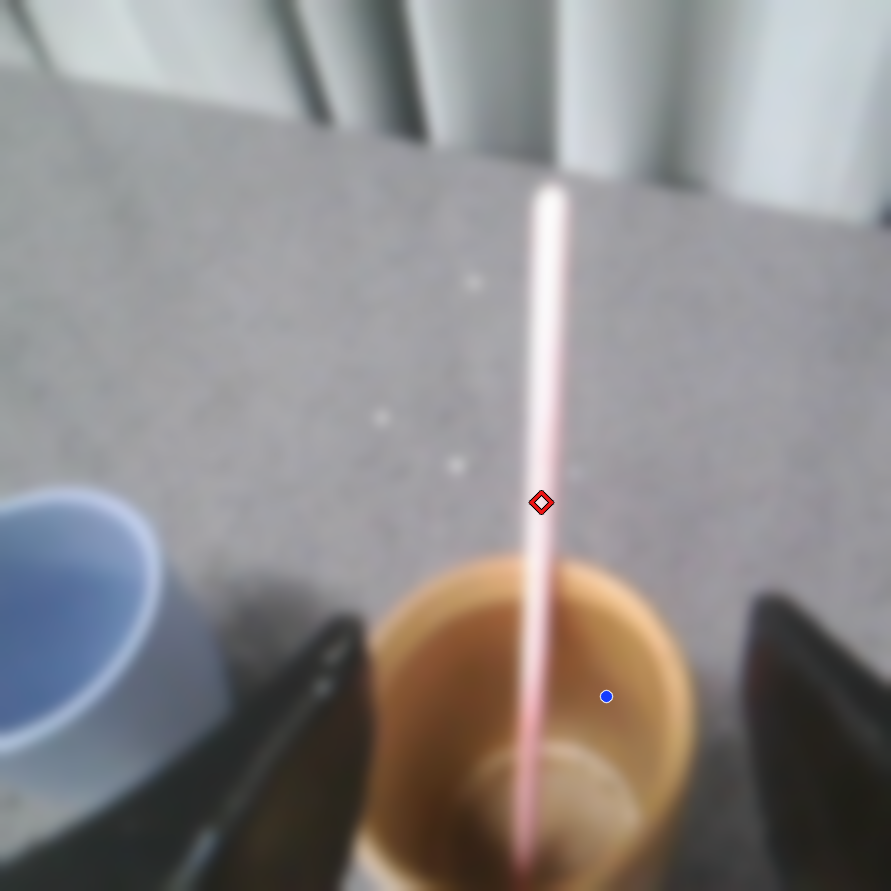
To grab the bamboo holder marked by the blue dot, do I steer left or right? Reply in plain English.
Right.

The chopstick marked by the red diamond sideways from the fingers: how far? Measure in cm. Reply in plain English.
From here, 0.6 centimetres to the left.

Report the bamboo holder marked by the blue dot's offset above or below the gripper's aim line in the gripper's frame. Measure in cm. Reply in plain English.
Moving 9.7 centimetres down aligns it.

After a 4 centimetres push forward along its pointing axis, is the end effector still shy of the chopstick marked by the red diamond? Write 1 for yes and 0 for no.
1

